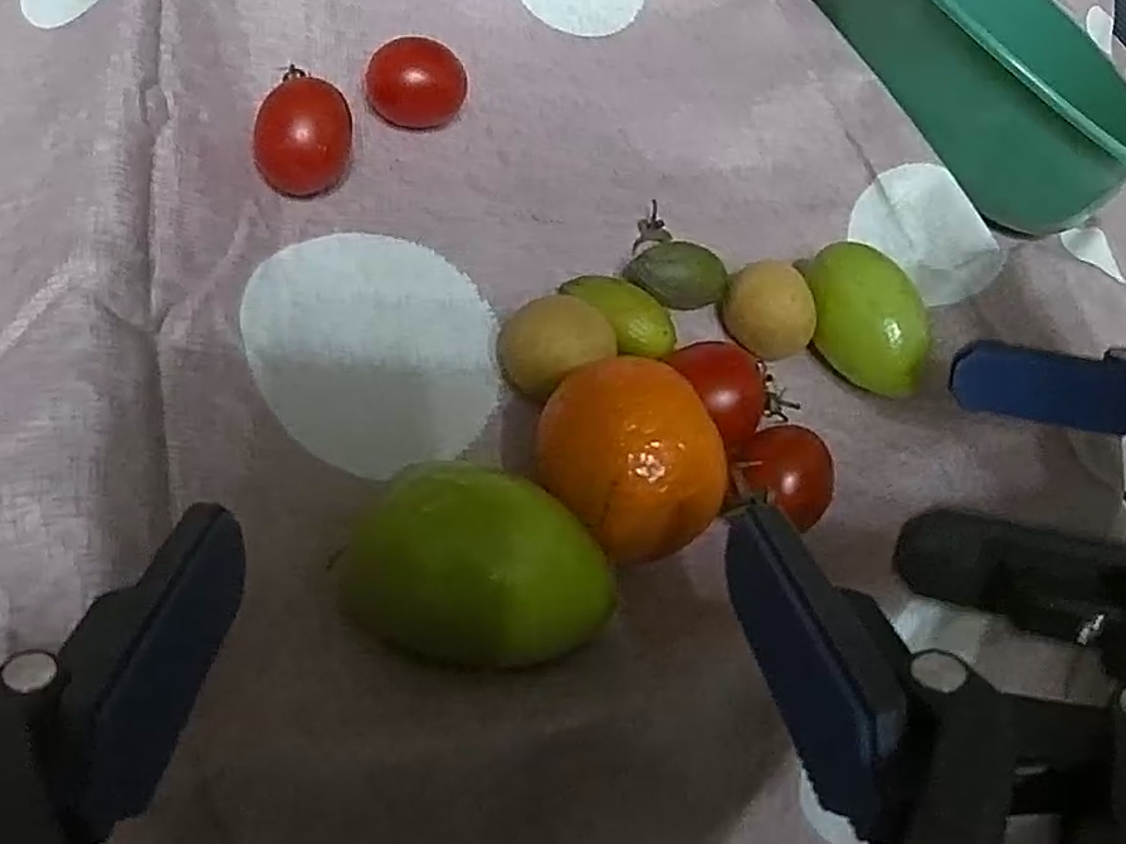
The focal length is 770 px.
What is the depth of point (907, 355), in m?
0.198
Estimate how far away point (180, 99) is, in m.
0.192
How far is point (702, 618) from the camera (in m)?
0.150
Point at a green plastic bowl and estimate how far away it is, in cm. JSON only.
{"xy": [1014, 96], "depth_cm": 24.0}
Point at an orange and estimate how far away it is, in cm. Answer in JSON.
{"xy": [630, 454], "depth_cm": 14.4}
